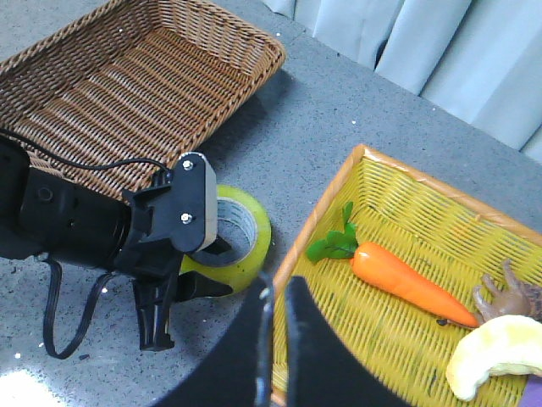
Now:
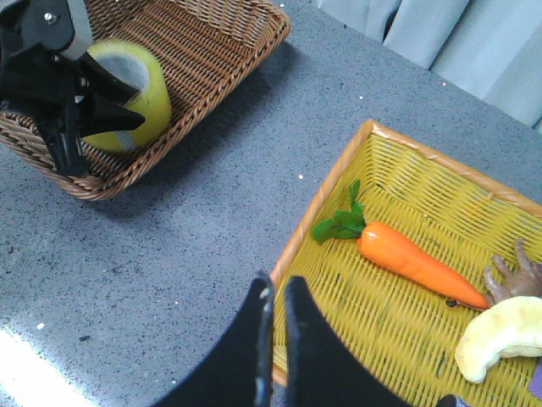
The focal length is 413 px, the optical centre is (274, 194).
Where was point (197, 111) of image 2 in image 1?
[196, 136]
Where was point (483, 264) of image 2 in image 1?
[472, 283]
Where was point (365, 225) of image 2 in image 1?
[358, 245]
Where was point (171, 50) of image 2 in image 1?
[172, 77]
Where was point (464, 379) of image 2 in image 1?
[455, 397]
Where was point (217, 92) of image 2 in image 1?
[215, 118]
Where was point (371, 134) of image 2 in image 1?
[362, 157]
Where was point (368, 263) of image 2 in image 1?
[361, 282]
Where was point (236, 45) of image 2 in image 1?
[234, 72]
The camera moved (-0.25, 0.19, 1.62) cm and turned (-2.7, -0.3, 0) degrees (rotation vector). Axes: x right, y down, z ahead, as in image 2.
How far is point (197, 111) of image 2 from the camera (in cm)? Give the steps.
In image 1: (196, 136)
Lens distortion: small
Corrected for the turn = (196, 136) rotated by (2.7, 0.3, 0) degrees = (198, 116)
Disparity in y = 116 - 111 = 5 px, too small to triangulate
Depth ≈ 43.7 cm
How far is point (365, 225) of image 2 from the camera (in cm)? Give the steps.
In image 1: (358, 245)
Lens distortion: small
Corrected for the turn = (358, 245) rotated by (2.7, 0.3, 0) degrees = (360, 225)
Disparity in x = 360 - 365 = -5 px, too small to triangulate
Depth ≈ 42.8 cm
